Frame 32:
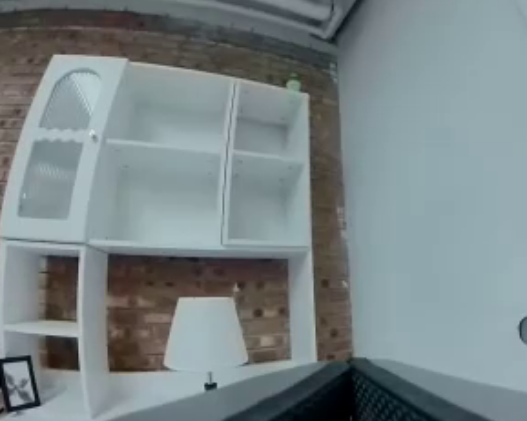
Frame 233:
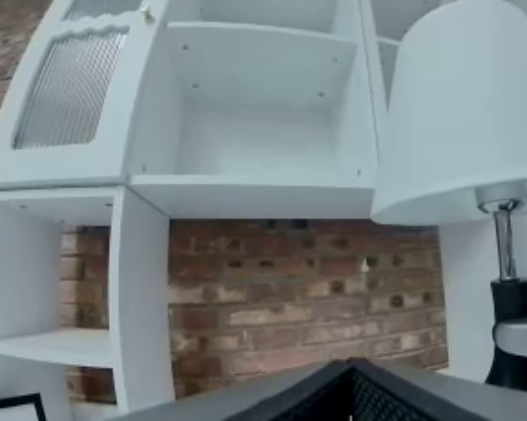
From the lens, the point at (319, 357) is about 629 mm away.
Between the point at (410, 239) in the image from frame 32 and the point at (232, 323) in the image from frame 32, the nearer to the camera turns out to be the point at (232, 323) in the image from frame 32.
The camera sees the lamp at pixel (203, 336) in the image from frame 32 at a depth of 635 mm.
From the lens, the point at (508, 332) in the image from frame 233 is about 145 mm away.
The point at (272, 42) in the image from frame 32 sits 1500 mm from the camera.
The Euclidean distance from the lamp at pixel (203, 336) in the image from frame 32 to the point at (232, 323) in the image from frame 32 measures 82 mm.
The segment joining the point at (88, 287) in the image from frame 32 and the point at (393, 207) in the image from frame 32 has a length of 1055 mm.
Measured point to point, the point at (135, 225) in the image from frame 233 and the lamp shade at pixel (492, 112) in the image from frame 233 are 477 mm apart.
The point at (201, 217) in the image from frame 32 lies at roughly 1107 mm from the camera.
